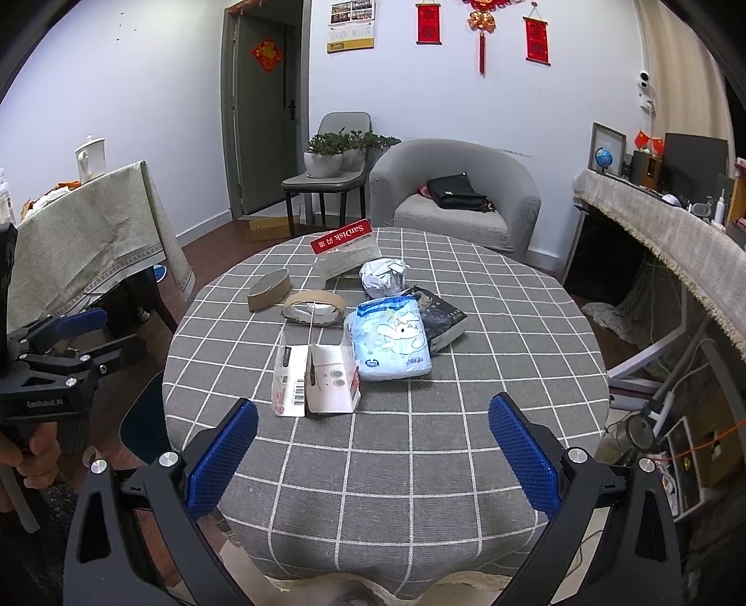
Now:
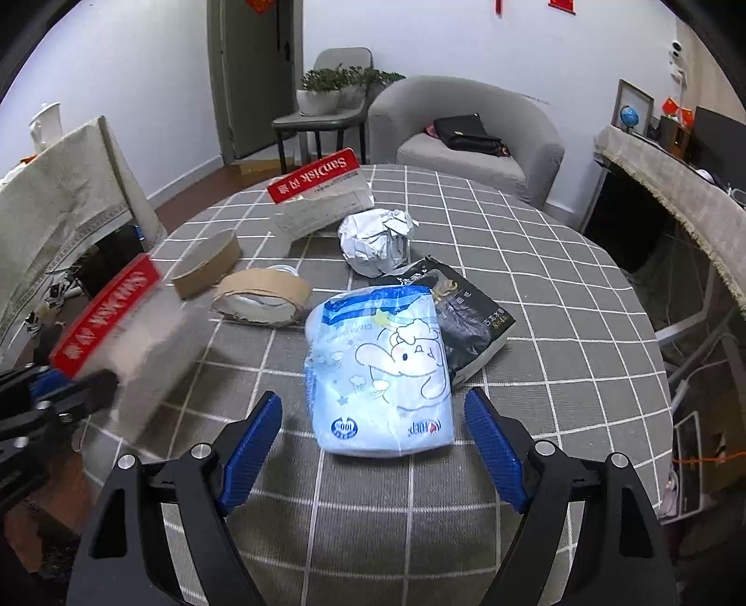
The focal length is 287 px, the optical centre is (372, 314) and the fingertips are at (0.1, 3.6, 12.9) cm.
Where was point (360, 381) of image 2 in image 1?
[379, 342]
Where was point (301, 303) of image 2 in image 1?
[342, 310]
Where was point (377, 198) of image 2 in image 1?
[382, 252]
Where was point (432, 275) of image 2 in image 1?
[417, 294]
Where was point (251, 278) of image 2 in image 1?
[310, 295]
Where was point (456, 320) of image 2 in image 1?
[431, 316]
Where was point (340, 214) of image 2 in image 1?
[360, 262]
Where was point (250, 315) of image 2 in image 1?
[307, 318]
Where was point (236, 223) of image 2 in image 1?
[282, 267]
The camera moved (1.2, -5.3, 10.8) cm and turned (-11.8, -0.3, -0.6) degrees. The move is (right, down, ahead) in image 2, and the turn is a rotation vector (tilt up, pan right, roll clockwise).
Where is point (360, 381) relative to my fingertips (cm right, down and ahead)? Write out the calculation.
Same point in image 1: (379, 342)
Lens distortion: small
Without the rotation = (379, 342) rotated by (11.8, 0.3, 0.6) degrees = (381, 283)
Shift in y = 283 - 381 = -98 px
Pixels from centre = 283 - 314 = -31 px
Depth = (focal length * move down - pixels from centre * move ahead) / shift = (287 * (-5.3) - (-31) * 10.8) / (-98) = (-1521.1 - (-334.8)) / (-98) = -1186.3 / (-98) = 12.1 cm
Right of the camera = (x - centre x) * depth / focal length = (360 - 372) * 12.1 / 287 = -0.5 cm
Down from the camera = (y - centre y) * depth / focal length = (381 - 314) * 12.1 / 287 = 2.8 cm
Offset = (right, down, depth) - fingertips = (-0.5, 2.8, 12.1) - (0.1, 3.6, 12.9) = (-0.6, -0.8, -0.8) cm
Would the fingertips close on that exact spot? yes
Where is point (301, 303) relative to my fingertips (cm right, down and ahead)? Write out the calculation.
Same point in image 1: (342, 310)
Lens distortion: small
Without the rotation = (342, 310) rotated by (11.8, 0.3, 0.6) degrees = (343, 250)
Shift in y = 250 - 303 = -53 px
Pixels from centre = 250 - 314 = -64 px
Depth = (focal length * move down - pixels from centre * move ahead) / shift = (287 * (-5.3) - (-64) * 10.8) / (-53) = (-1521.1 - (-691.2)) / (-53) = -829.9 / (-53) = 15.7 cm
Right of the camera = (x - centre x) * depth / focal length = (301 - 372) * 15.7 / 287 = -3.9 cm
Down from the camera = (y - centre y) * depth / focal length = (303 - 314) * 15.7 / 287 = -0.6 cm
Offset = (right, down, depth) - fingertips = (-3.9, -0.6, 15.7) - (0.1, 3.6, 12.9) = (-4.0, -4.2, 2.8) cm
Would the fingertips close on that exact spot? no
